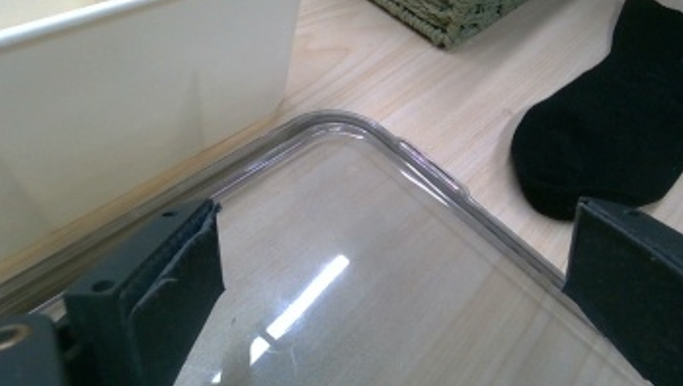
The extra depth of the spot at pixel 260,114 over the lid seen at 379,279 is 1 in.
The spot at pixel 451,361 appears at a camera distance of 6 in.
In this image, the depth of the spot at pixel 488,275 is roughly 7 in.
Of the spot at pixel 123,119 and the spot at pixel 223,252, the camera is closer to the spot at pixel 123,119.
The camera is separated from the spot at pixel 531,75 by 10 in.
